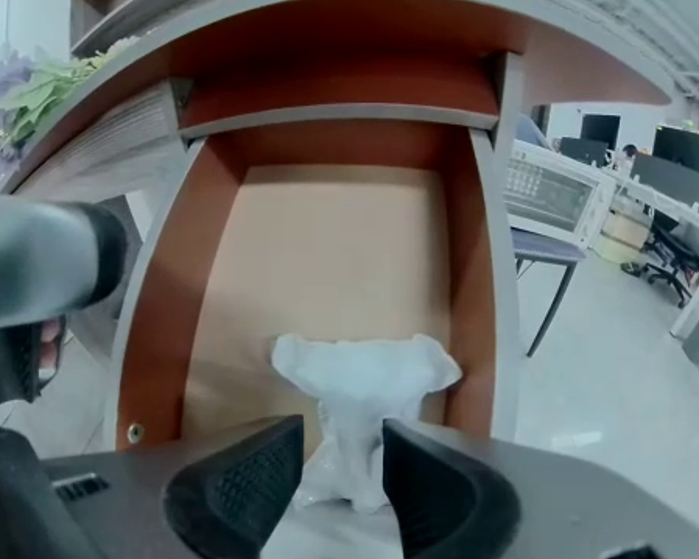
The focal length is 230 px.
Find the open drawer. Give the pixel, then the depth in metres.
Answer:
(329, 262), 0.158 metres

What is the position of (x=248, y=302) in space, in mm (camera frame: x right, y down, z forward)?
(-69, 15, 150)

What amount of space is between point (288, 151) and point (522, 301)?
1.24 meters

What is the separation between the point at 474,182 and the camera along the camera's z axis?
0.12 m

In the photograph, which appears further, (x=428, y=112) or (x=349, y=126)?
(x=349, y=126)

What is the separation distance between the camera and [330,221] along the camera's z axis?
0.554 feet

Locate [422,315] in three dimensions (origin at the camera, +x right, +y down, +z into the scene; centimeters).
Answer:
(4.6, 2.2, 14.2)

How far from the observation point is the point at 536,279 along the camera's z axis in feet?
3.57

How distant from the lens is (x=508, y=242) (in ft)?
0.31

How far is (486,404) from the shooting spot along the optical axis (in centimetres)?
7.9

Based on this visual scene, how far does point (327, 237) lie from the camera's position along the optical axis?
6.47 inches

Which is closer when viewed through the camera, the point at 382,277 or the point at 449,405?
the point at 449,405

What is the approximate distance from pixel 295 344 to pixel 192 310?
83 millimetres

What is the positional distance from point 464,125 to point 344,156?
0.10 meters

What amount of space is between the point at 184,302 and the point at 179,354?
0.114 ft

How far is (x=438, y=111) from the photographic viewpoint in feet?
0.37

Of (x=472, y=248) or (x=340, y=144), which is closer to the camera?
(x=472, y=248)

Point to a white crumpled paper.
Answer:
(366, 376)

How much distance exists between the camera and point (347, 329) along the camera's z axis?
5.56 inches
